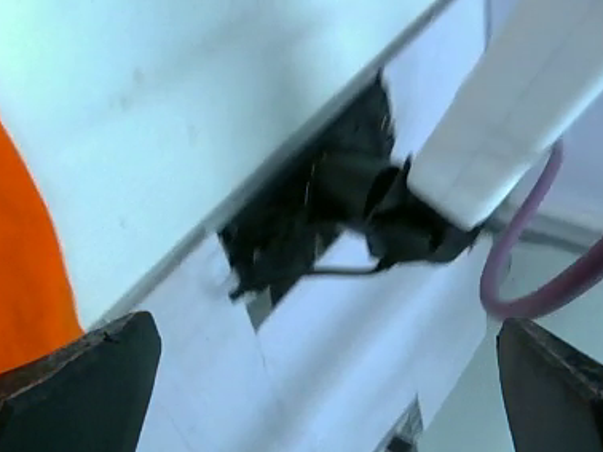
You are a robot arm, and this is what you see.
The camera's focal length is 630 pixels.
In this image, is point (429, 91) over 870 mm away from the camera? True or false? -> false
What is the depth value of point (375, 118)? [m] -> around 0.540 m
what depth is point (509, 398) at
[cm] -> around 13.5 cm
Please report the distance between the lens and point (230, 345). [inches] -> around 18.9 in
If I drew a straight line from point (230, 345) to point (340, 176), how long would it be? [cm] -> around 15.4 cm
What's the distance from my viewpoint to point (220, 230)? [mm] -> around 430 mm
